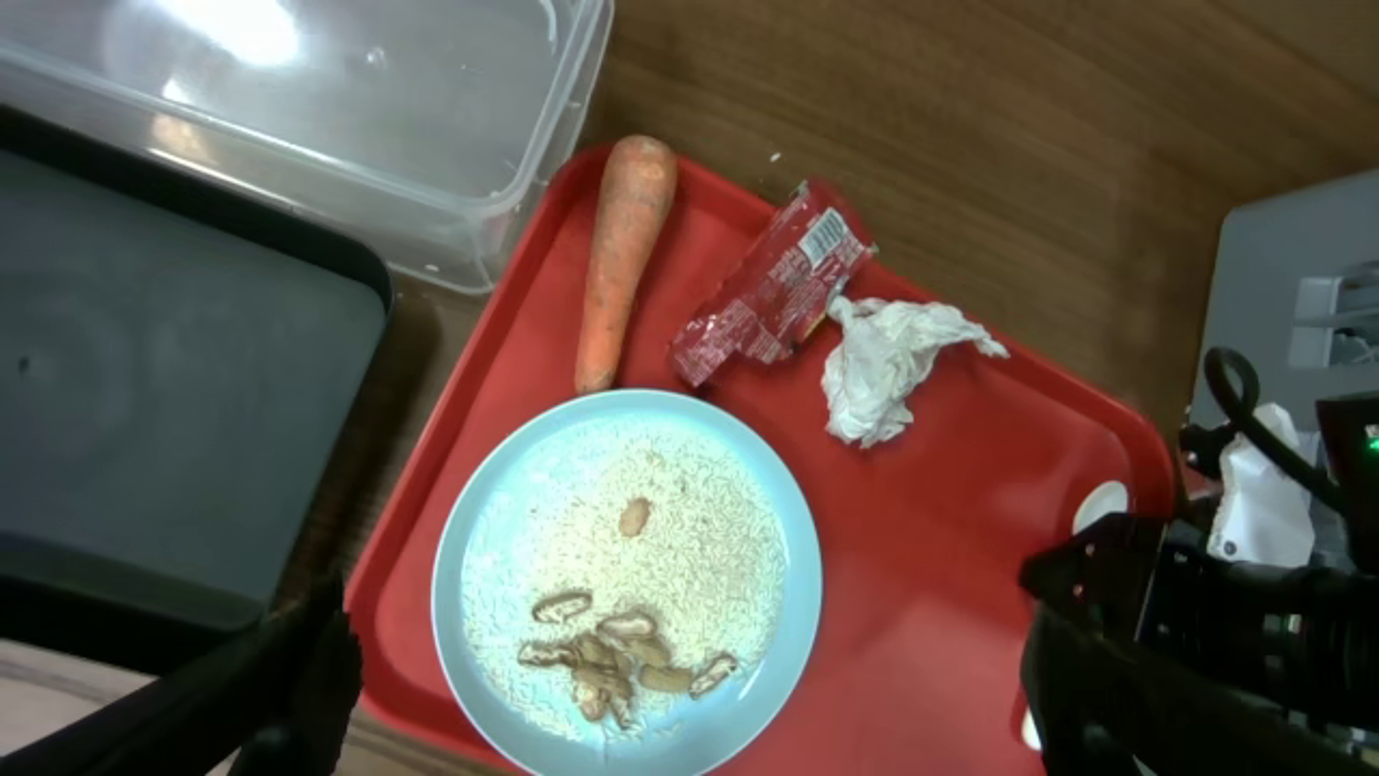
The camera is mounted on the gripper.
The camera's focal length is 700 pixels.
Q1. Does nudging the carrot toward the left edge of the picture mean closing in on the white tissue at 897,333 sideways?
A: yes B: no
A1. B

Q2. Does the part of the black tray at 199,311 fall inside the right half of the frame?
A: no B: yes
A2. A

